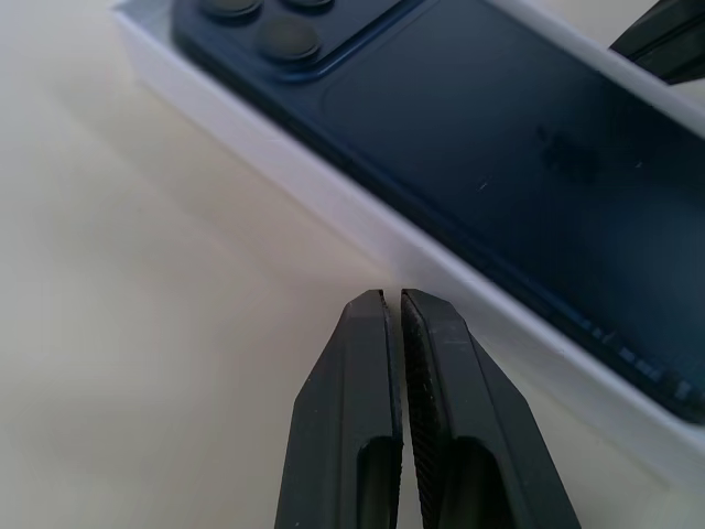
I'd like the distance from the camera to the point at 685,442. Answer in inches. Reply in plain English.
The point at 685,442 is at a depth of 3.3 inches.
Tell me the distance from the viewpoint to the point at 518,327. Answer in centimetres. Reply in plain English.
The distance from the camera to the point at 518,327 is 8.7 centimetres.
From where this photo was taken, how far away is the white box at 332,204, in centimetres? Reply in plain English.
The white box at 332,204 is at a depth of 9.9 centimetres.
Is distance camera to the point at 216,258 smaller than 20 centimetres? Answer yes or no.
Yes.
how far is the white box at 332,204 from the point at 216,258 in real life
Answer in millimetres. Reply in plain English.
Going straight from the point at 216,258 to the white box at 332,204 covers 30 millimetres.
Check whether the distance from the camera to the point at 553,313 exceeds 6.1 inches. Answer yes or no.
No.
